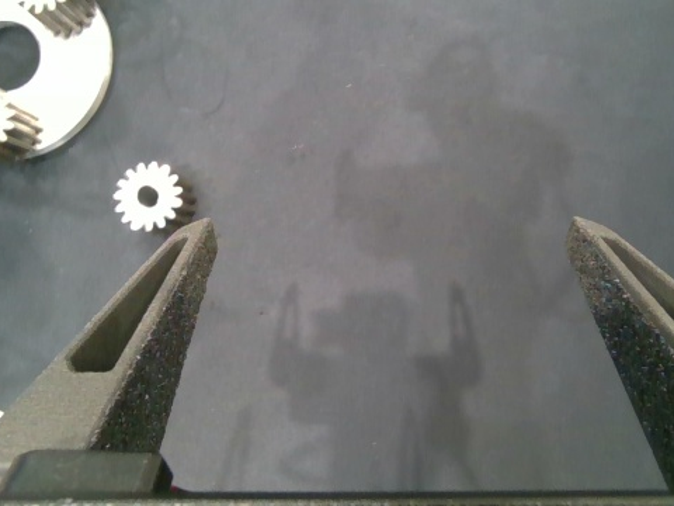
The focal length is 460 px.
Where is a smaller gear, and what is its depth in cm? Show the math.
Location: (156, 203)
Edge pixels: (150, 163), (157, 228)
Span in the image = √((157 - 150)² + (228 - 163)²) = 65 px
Real span ≈ 4.0 cm
Depth = focal length × real span / span in the image = 460 × 4.0 / 65 = 28.3 cm
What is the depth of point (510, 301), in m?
0.293
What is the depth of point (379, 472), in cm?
28.8
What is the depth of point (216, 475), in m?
0.291
